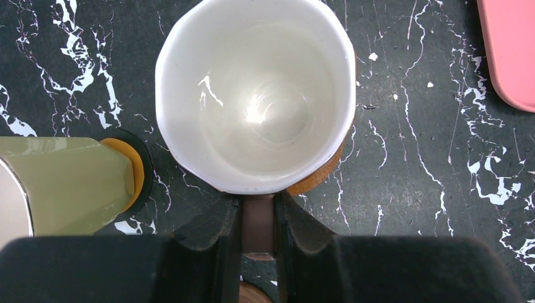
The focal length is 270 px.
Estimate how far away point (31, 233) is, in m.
0.134
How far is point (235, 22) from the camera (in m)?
0.114
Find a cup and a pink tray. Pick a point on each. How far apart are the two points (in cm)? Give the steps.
Cup: at (255, 64), depth ≈ 13.2 cm
Pink tray: at (508, 17), depth ≈ 19.5 cm
Gap across the image ≈ 18.9 cm
Depth gap = 19.5 − 13.2 = 6.3 cm
Total distance = √(gap across the image² + depth gap²) = √(18.9² + 6.3²) = 19.9 cm
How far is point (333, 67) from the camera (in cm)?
10.9
